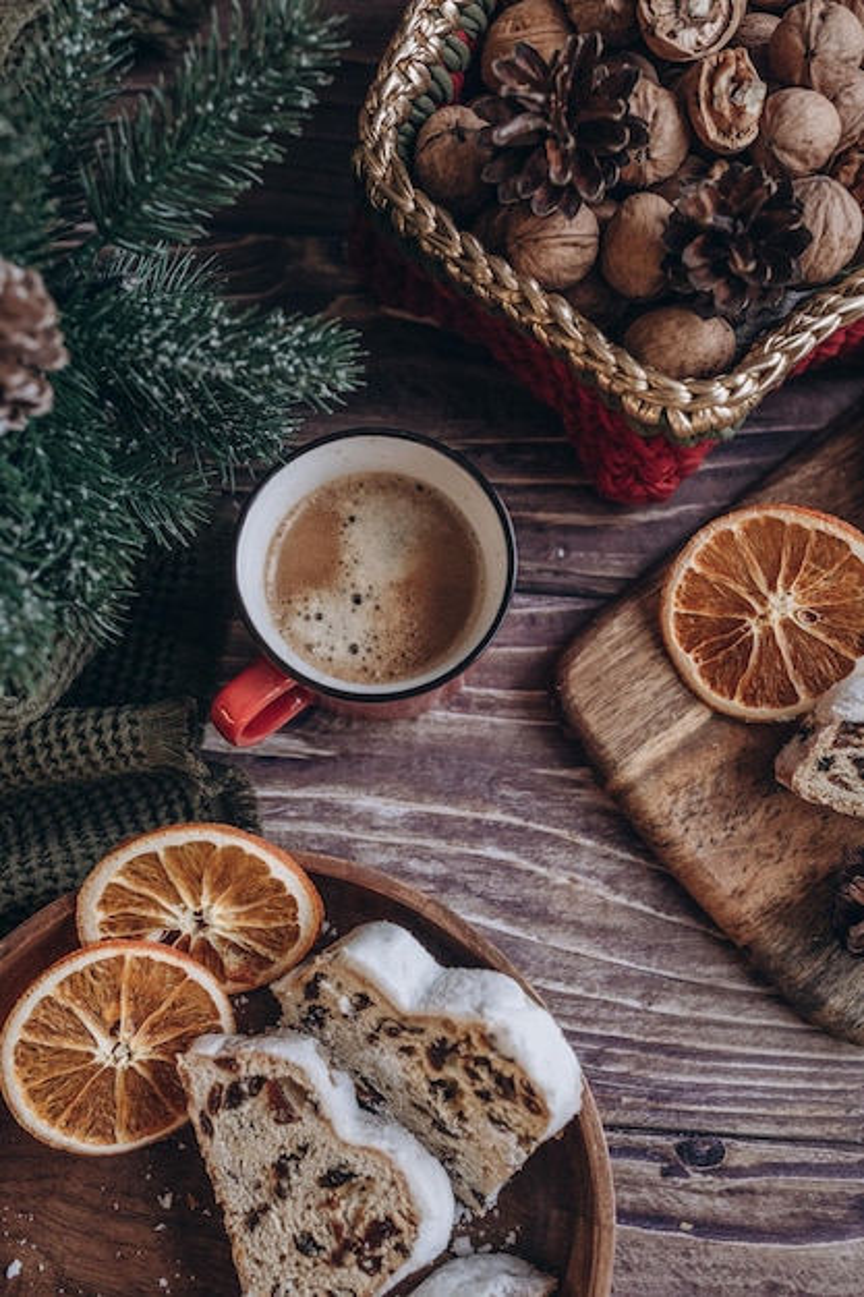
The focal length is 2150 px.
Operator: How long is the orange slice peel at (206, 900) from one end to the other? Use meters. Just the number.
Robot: 0.070
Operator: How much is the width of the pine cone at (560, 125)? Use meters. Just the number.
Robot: 0.051
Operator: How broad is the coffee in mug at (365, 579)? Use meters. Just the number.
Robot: 0.083
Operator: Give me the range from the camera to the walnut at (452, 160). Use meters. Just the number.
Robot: 0.608
